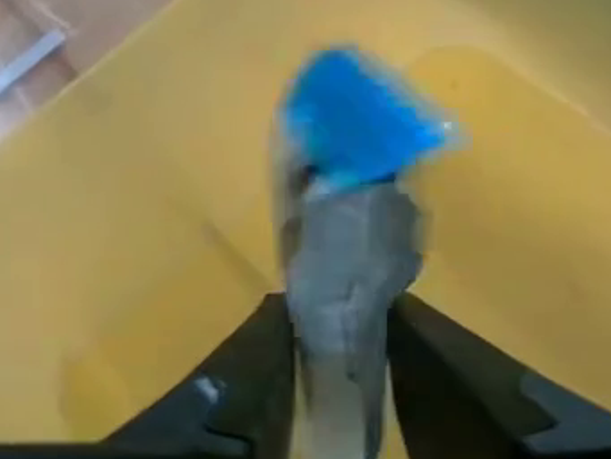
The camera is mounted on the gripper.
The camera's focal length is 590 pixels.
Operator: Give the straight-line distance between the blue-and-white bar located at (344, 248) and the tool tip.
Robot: Straight-line range from the fingertips to the blue-and-white bar located at (344, 248): 2.3 centimeters.
